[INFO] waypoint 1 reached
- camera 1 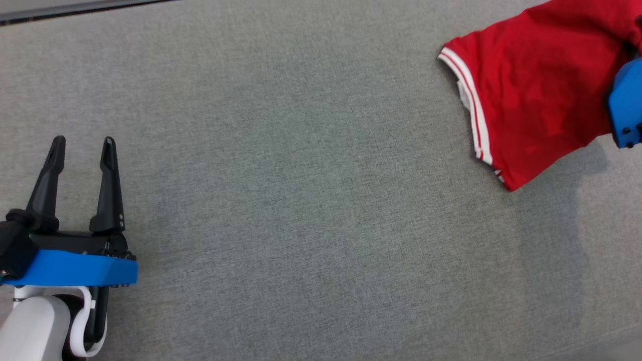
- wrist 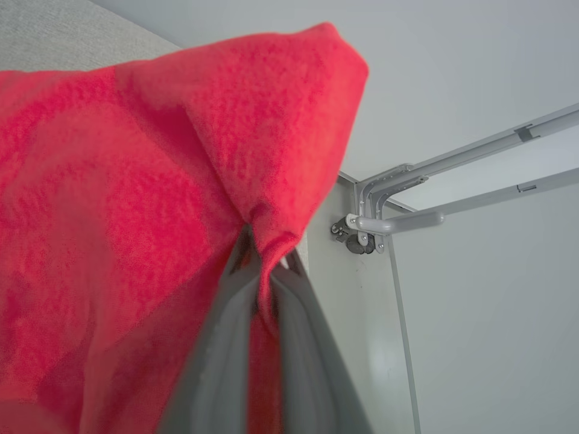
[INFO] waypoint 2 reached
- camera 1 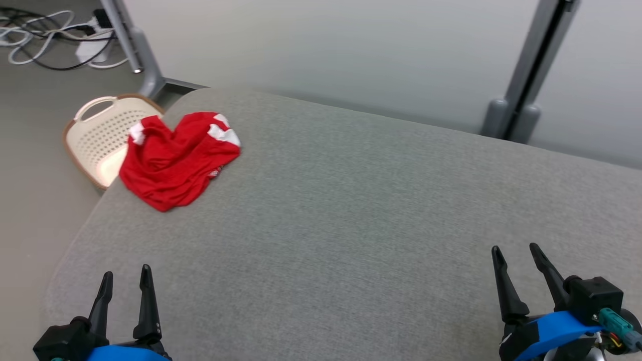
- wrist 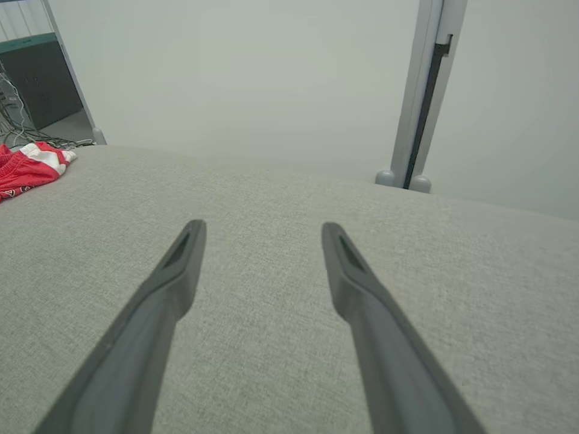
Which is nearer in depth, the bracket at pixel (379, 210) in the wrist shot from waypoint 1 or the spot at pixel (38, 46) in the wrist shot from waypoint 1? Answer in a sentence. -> It's the spot at pixel (38, 46) in the wrist shot from waypoint 1.
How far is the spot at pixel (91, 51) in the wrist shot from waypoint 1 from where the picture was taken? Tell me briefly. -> Approximately 19.3 cm.
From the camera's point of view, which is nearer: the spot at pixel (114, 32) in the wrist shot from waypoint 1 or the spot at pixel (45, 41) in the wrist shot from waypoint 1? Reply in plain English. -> the spot at pixel (45, 41) in the wrist shot from waypoint 1
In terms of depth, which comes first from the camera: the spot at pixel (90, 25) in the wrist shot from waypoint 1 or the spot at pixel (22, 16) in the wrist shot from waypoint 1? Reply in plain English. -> Closer: the spot at pixel (22, 16) in the wrist shot from waypoint 1
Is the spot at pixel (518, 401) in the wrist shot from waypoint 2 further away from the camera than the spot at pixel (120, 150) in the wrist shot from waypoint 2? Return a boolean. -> False
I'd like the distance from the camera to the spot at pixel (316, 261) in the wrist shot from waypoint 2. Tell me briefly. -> I'd estimate 25.7 cm.
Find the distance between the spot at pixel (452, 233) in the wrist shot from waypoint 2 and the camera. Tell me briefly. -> I'd say 29.6 cm.
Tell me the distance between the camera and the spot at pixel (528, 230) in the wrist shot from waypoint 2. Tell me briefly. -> It's about 30.5 cm away.
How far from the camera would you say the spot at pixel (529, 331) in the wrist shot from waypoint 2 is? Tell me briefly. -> Roughly 20.4 cm from the viewpoint.
